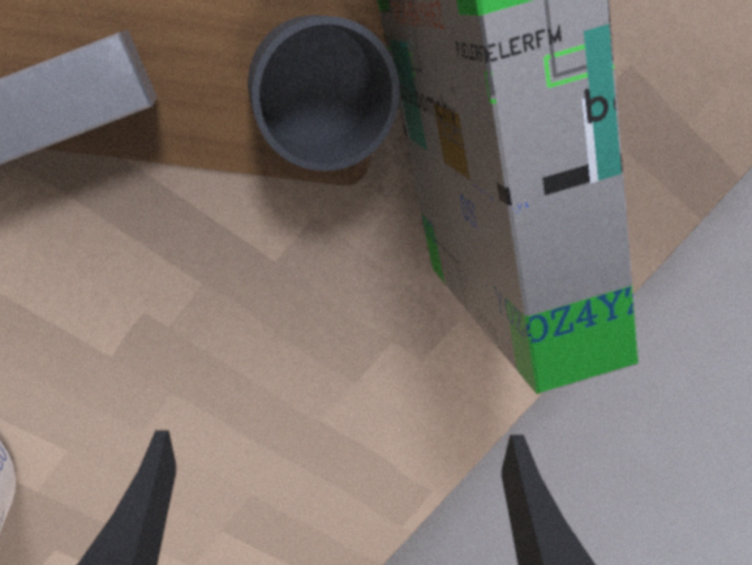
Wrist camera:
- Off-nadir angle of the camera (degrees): 24
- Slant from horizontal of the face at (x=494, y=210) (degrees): 90
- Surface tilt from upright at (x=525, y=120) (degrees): 90
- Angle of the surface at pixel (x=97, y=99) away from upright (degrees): 90
